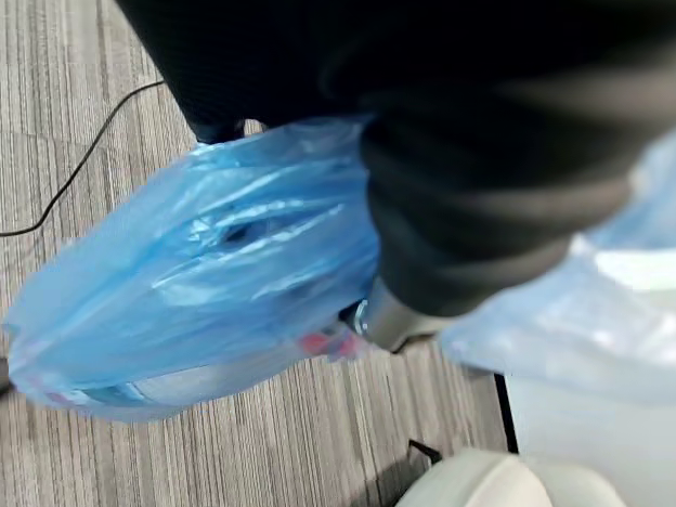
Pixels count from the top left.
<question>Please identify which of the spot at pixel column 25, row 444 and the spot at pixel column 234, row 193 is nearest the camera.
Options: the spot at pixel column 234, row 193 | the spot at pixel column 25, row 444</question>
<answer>the spot at pixel column 234, row 193</answer>
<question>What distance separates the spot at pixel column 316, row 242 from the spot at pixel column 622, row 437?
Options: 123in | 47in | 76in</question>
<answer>76in</answer>
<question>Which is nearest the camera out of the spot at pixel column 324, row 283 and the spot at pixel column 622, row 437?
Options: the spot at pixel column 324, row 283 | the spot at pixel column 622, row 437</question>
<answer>the spot at pixel column 324, row 283</answer>
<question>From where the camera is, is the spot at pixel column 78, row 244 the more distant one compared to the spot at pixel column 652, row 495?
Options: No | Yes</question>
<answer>No</answer>
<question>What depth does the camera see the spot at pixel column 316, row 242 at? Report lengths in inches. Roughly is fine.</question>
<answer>3in</answer>
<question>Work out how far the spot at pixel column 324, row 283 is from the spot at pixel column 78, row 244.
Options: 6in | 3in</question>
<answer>3in</answer>
